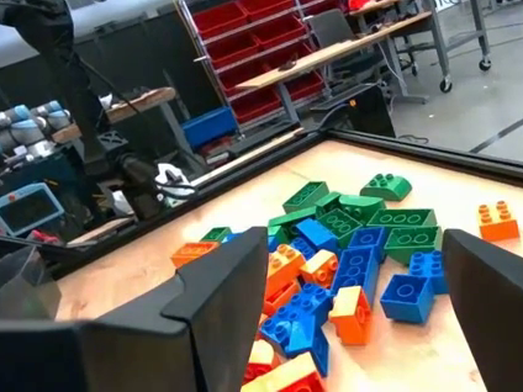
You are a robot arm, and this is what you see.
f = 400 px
is the blue block seen at (407,298) thinner than 0.072 m across

yes

Would you mind estimating how wide the orange block seen at (497,221) is in m? Reply in plain English.

0.030 m wide.

What's the camera's distance to the green block seen at (387,186) in m? Reply in plain English.

About 0.498 m.

How far into the scene is the blue block seen at (407,298), counting from the camera in m? Reply in plain English.

Somewhere near 0.309 m.

